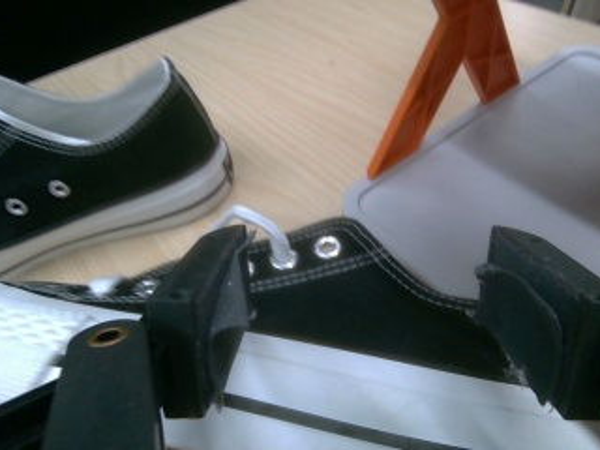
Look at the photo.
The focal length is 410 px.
Q: Which would the camera see as farther away: pixel (441,184) or pixel (102,75)?
A: Pixel (102,75).
Q: What depth does the camera see pixel (115,177) at?
A: 8.5 inches, roughly.
Q: Does pixel (550,130) appear closer to the camera than pixel (587,360) in this picture?
A: no
